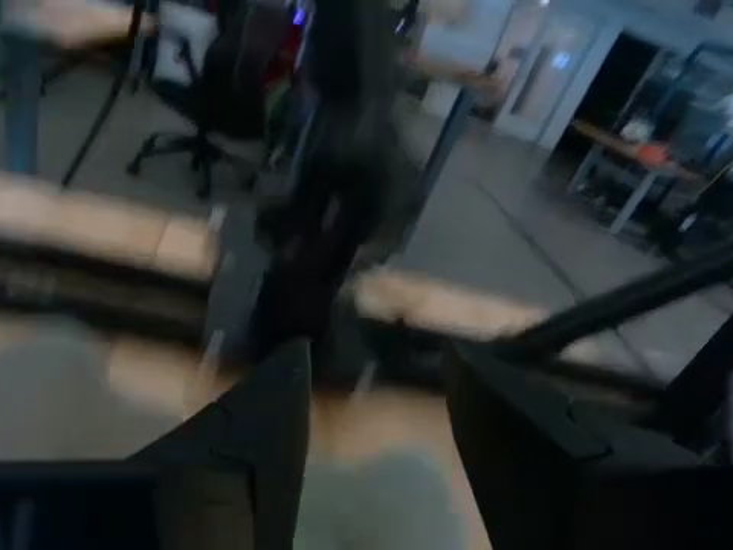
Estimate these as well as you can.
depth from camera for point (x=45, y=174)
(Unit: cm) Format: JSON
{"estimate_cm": 224.6}
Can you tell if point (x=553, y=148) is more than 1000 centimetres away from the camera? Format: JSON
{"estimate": false}
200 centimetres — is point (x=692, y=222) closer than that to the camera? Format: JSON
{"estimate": false}
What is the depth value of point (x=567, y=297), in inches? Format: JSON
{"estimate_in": 126.2}
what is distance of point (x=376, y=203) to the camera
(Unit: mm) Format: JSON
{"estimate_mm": 293}
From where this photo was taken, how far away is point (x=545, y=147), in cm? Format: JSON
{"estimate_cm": 575.9}
